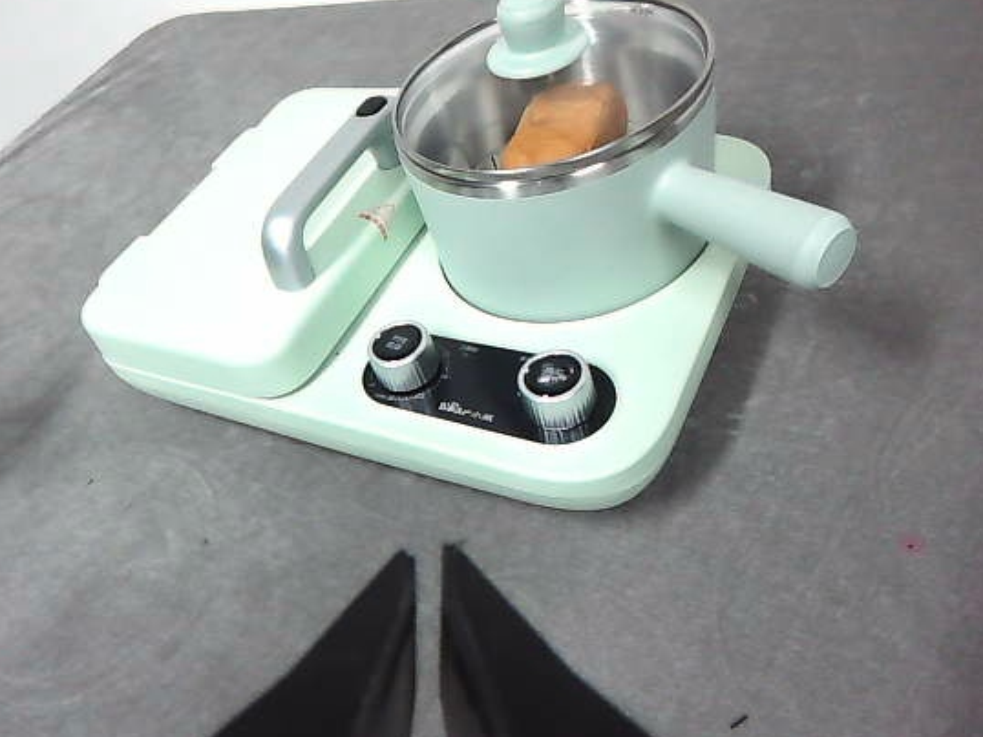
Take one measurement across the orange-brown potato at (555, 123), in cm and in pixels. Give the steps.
Physical span ≈ 5.9 cm
Opposite edges: (509, 138), (623, 103)
Span in the image = √((623 − 509)² + (138 − 103)²) = 119 px
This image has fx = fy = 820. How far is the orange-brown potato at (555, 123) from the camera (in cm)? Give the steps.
Distance = focal length × physical span / span in the image = 820 × 5.9 / 119 = 40.7 cm
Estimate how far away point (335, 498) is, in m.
0.455
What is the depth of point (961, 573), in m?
0.335
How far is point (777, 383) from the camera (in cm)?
42.2
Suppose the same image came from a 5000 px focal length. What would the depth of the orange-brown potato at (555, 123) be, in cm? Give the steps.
Distance = focal length × physical span / span in the image = 5000 × 5.9 / 119 = 247.9 cm
